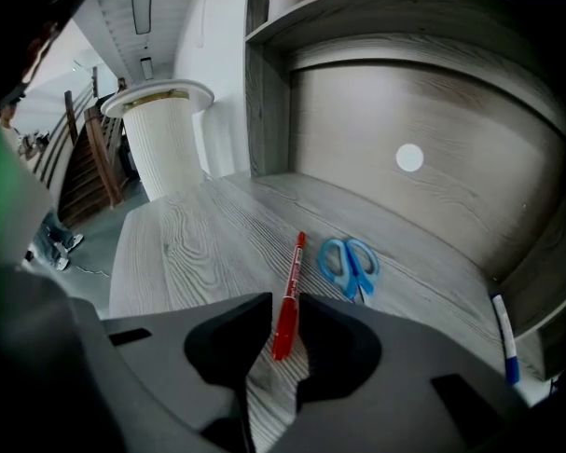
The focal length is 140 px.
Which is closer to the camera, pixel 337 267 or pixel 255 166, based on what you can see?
pixel 337 267

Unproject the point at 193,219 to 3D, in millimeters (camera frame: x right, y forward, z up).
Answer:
(-153, 218, 12)

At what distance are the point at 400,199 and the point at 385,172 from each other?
0.059 metres

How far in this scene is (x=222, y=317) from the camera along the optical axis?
0.062 meters

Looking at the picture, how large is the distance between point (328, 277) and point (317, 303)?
0.061 m

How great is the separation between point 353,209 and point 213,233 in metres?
0.243

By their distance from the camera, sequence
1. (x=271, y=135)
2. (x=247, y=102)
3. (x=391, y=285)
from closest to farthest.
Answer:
(x=391, y=285)
(x=247, y=102)
(x=271, y=135)

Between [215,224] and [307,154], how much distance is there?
0.293 m

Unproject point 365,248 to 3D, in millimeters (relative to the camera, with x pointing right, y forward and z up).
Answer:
(108, 168, -29)

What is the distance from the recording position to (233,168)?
809 millimetres

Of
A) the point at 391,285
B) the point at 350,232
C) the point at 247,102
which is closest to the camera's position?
the point at 391,285

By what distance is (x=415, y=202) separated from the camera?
0.666 feet

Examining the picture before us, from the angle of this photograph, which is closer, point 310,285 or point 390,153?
point 310,285

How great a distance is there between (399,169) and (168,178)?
28.39 inches

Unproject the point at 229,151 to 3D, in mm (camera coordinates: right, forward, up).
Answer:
(-321, 762, 451)

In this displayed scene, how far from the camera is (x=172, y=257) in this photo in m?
0.155

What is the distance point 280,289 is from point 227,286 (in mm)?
54

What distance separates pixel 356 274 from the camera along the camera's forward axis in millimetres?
133

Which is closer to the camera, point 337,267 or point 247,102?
point 337,267

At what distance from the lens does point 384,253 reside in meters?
0.162

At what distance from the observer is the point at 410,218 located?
219 millimetres

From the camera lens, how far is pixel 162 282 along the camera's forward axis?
0.126m

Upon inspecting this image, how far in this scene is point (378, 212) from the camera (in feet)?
0.777
